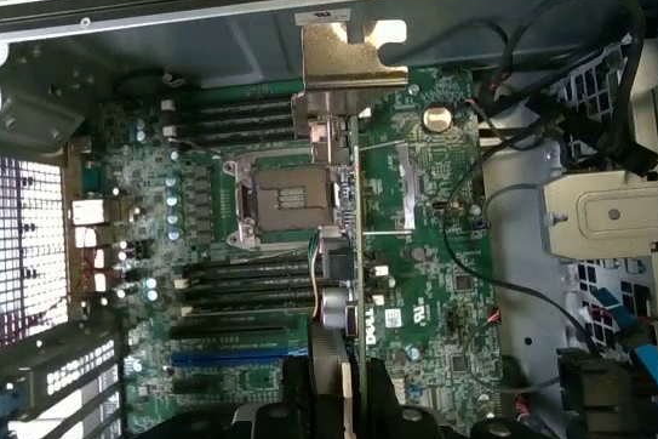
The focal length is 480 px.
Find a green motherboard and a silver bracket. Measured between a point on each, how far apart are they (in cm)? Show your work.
Green motherboard: at (217, 307), depth ≈ 35.7 cm
Silver bracket: at (601, 216), depth ≈ 26.3 cm
Difference across the image ≈ 23.9 cm
Depth difference = 35.7 - 26.3 = 9.4 cm
Total distance = √(difference across the image² + depth difference²) = √(23.9² + 9.4²) = 25.7 cm
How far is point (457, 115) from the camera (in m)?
0.356
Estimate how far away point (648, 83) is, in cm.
27.0
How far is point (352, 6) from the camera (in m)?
0.231
